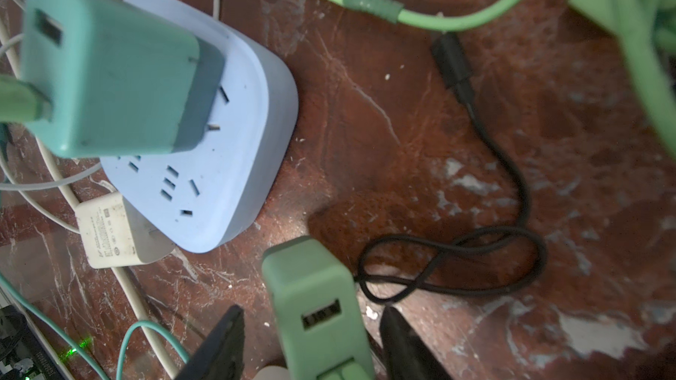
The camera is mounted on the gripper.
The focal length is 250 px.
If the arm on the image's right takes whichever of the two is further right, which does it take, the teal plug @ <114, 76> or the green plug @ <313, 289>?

the green plug

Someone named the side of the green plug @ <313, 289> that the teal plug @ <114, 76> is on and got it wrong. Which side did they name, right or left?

right

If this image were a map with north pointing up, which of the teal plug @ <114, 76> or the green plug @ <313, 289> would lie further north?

the teal plug

